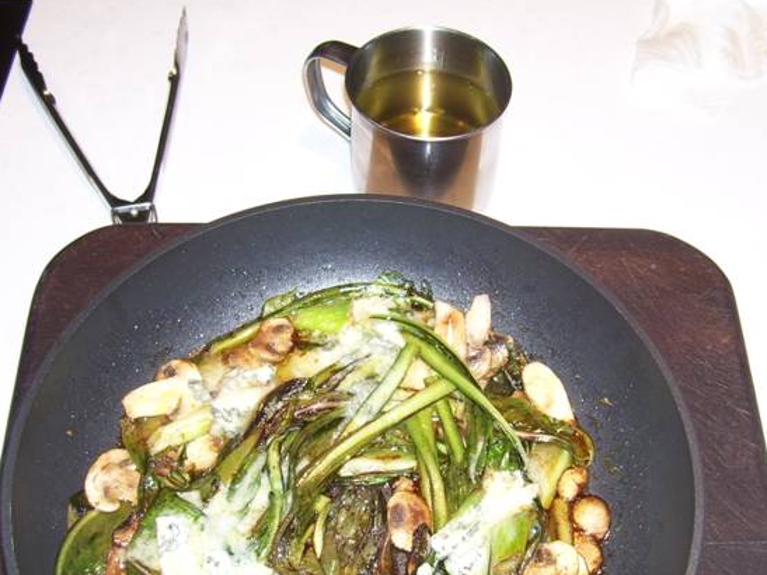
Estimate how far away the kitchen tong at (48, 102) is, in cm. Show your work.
Edge pixels: (18, 38), (155, 220)
Physical size ≈ 13.7 cm
Apparent size = sqrt((155 - 18)^2 + (220 - 38)^2) = 228 px
Focal length ≈ 1100 px
Distance = focal length * physical size / apparent size = 1100 * 13.7 / 228 = 66.1 cm
